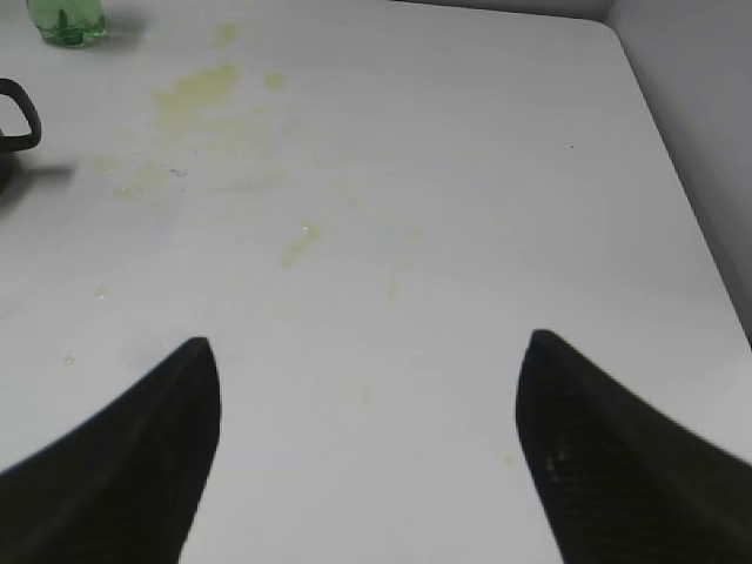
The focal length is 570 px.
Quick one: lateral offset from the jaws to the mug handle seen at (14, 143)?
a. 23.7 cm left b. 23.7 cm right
a
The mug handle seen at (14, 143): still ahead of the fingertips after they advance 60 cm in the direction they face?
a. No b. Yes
a
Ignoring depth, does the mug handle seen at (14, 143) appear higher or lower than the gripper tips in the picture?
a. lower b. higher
b
